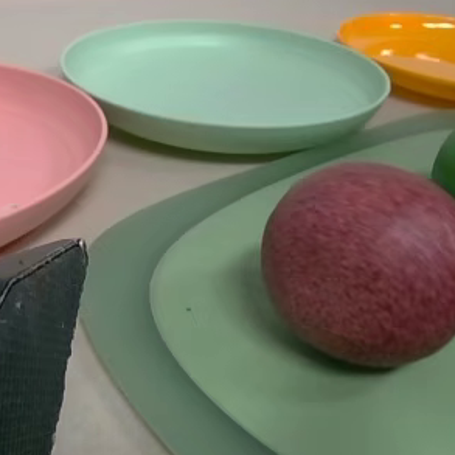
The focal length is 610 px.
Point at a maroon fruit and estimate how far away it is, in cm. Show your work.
Location: (370, 250)
Opposite edges: (339, 357), (402, 170)
Span in the image = √((402 - 339)² + (357 - 170)²) = 197 px
Physical span ≈ 5.3 cm
Depth = focal length · physical span / span in the image = 610 · 5.3 / 197 = 16.4 cm
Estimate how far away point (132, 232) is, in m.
0.236
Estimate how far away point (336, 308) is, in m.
0.154
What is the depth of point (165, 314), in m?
0.194
